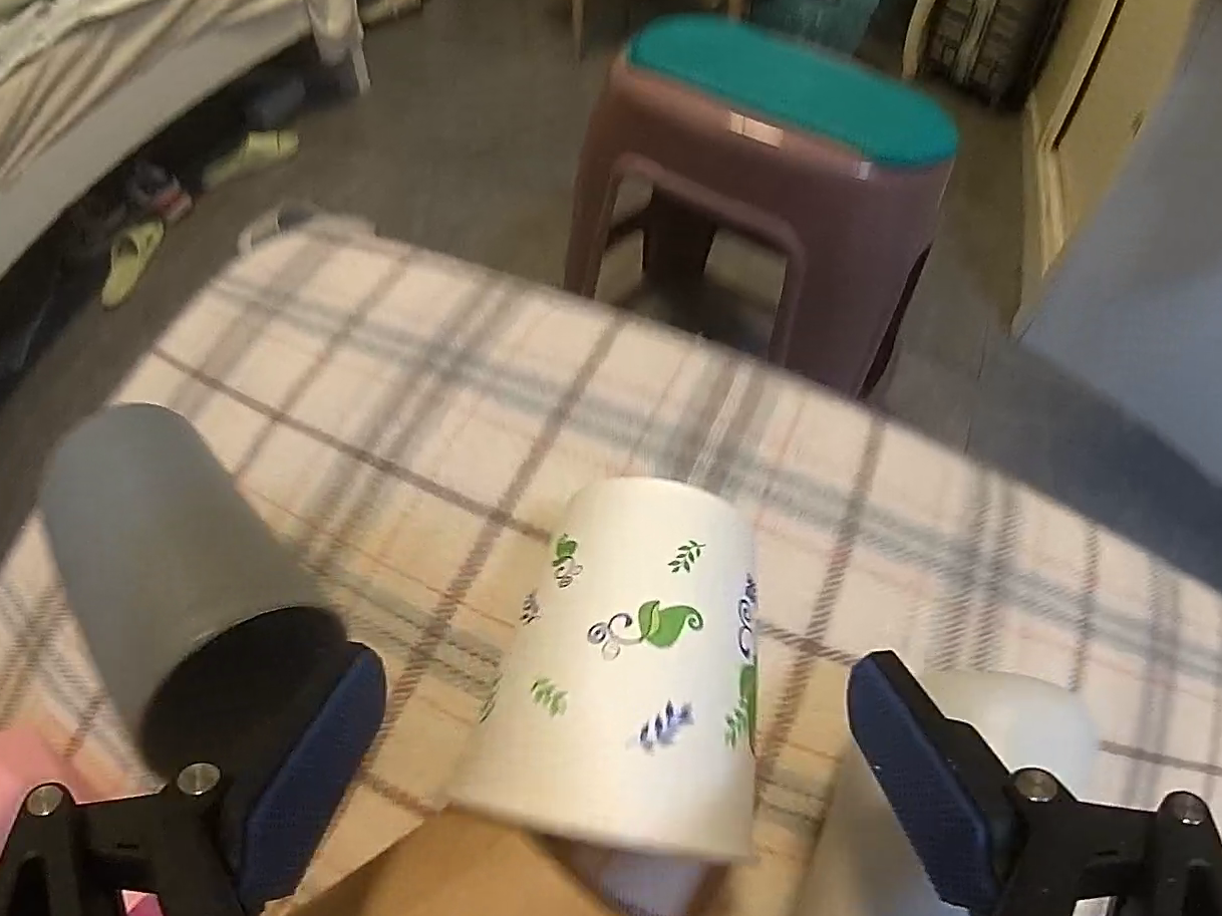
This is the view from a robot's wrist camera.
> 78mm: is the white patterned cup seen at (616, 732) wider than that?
No.
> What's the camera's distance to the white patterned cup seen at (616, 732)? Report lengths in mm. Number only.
107
